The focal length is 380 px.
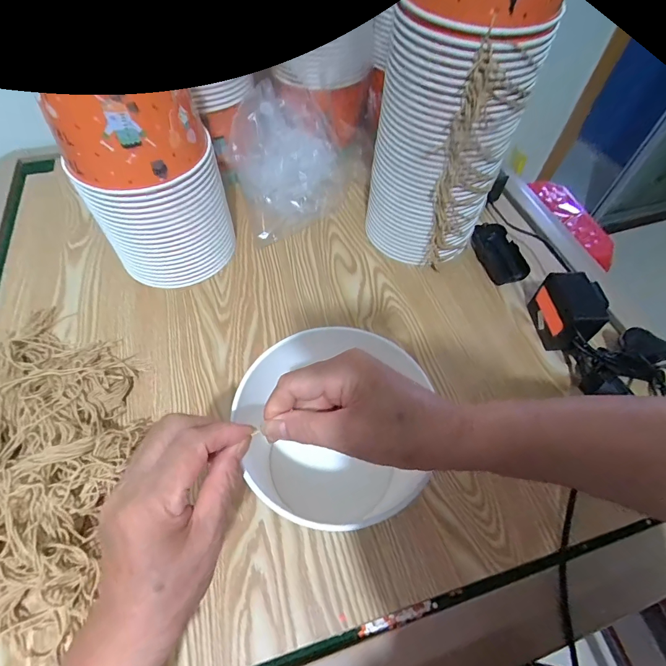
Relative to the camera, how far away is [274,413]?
251mm

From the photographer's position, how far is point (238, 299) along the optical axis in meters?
0.531

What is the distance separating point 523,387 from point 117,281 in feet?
1.841

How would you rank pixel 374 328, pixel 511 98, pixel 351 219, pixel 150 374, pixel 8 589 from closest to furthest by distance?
pixel 8 589
pixel 511 98
pixel 150 374
pixel 374 328
pixel 351 219

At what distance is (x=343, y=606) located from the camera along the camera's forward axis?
0.343 metres

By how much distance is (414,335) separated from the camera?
0.510 metres

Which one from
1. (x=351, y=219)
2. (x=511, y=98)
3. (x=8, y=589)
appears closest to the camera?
(x=8, y=589)

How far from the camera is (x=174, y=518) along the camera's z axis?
7.90 inches

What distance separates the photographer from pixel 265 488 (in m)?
0.387

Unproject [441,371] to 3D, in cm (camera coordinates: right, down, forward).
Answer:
(13.8, 4.9, 48.2)

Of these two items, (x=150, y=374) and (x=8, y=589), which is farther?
(x=150, y=374)

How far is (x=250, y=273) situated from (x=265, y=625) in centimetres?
41.7

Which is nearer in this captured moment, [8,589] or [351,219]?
[8,589]

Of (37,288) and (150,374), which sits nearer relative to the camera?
(150,374)

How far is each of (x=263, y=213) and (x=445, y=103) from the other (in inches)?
11.65

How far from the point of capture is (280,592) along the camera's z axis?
346 mm

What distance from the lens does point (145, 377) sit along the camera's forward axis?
1.503 feet

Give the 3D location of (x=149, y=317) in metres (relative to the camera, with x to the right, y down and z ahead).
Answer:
(-0.247, -0.021, 0.510)

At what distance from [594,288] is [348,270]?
32.2cm

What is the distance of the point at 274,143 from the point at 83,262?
34.0 cm

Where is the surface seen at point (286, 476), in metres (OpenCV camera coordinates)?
(-0.048, 0.150, 0.394)

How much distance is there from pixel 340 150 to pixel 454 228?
0.863 ft

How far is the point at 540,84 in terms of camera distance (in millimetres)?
1324
